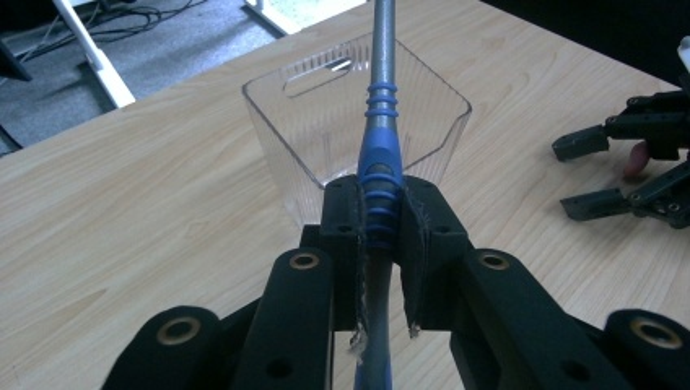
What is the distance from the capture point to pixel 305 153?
10.94 inches

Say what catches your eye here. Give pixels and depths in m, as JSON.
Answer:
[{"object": "blue ribbed handle", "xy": [379, 174], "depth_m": 0.103}]

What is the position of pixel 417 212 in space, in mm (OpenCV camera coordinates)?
(18, 4, 87)

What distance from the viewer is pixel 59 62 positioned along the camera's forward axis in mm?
1452

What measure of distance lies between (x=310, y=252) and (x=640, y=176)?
1.211 ft

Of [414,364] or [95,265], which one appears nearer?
[414,364]

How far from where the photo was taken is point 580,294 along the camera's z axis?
253 mm

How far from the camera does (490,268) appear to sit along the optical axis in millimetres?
70

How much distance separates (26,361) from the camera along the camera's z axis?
8.89 inches

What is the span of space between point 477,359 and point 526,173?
0.293 meters

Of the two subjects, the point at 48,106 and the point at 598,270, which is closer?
the point at 598,270

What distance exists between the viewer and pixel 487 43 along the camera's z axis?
451mm

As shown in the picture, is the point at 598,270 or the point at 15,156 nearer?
the point at 598,270

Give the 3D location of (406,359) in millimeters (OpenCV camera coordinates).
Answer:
(39, 106, 227)

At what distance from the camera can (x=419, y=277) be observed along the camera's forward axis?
0.262 ft

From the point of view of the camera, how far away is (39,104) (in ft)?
4.249

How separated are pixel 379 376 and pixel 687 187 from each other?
0.263m

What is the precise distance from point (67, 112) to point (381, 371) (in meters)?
1.593
